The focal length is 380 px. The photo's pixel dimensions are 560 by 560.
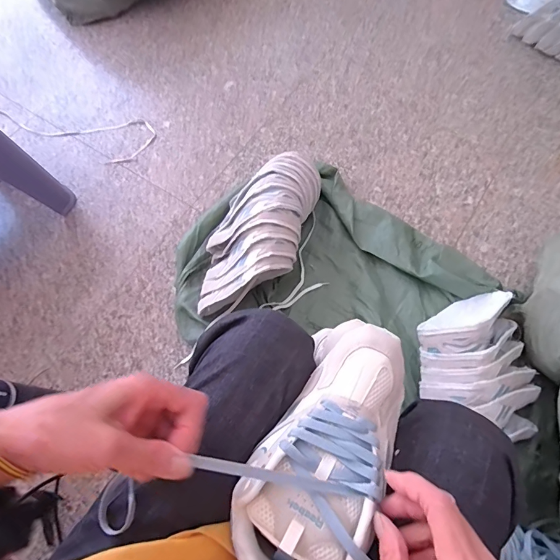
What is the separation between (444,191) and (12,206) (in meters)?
1.114

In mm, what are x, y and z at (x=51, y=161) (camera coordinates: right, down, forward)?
(-626, -324, 1028)

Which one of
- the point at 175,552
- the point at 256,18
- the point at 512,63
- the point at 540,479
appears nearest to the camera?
the point at 175,552

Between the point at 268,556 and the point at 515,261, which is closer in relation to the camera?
the point at 268,556

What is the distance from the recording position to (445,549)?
0.223 meters

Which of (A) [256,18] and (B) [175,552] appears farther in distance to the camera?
(A) [256,18]

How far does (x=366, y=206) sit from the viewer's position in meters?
0.907

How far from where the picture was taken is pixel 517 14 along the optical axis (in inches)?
47.09

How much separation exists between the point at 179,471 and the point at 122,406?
0.202 ft

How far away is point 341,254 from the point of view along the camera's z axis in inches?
35.05

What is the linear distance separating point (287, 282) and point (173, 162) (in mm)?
478

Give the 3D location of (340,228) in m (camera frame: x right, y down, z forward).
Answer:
(0.147, -0.124, 0.904)

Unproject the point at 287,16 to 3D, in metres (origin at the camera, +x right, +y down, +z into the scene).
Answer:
(0.024, -0.882, 1.258)

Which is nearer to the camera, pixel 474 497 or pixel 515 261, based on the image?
pixel 474 497

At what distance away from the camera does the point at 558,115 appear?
1.030m

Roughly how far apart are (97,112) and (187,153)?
32.2 cm

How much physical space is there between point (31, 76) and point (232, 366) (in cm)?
129.3

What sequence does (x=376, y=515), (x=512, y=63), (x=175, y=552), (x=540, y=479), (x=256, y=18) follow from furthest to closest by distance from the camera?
(x=256, y=18), (x=512, y=63), (x=540, y=479), (x=175, y=552), (x=376, y=515)

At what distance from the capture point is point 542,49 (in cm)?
109.9

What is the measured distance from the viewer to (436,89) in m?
1.095

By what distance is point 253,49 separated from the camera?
120.2 cm

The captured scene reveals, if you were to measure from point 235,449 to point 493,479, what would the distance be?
21.6 centimetres

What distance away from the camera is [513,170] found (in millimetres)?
967
